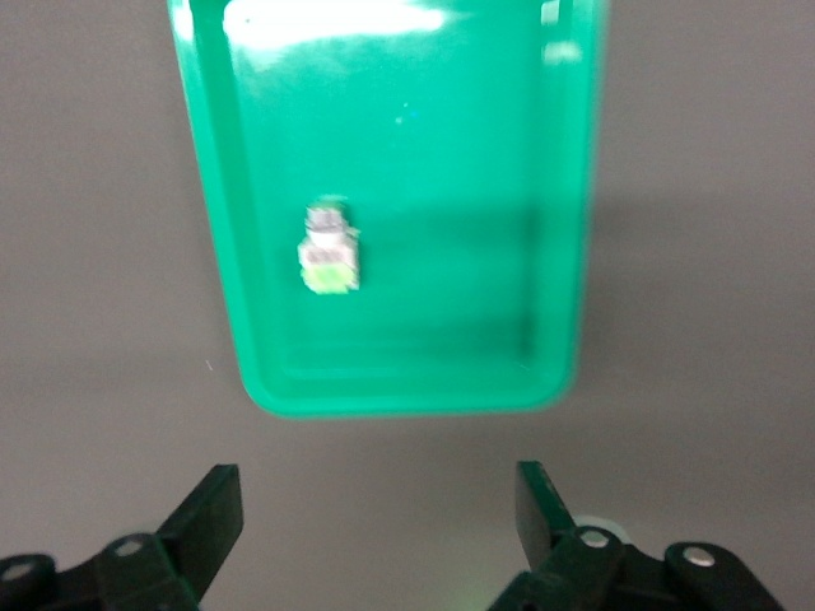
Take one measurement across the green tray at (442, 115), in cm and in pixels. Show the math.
Actual size ≈ 26.2 cm
Edges: (208, 208), (586, 208)
Size in pixels = 586 - 208 = 378 px
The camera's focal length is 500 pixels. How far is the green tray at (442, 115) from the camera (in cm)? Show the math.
Distance = focal length × actual size / size in pixels = 500 × 26.2 / 378 = 34.7 cm
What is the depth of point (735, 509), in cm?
48.1
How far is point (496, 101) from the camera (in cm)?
34.0
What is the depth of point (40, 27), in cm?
32.5
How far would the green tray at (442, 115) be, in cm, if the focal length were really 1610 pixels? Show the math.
Distance = focal length × actual size / size in pixels = 1610 × 26.2 / 378 = 111.6 cm
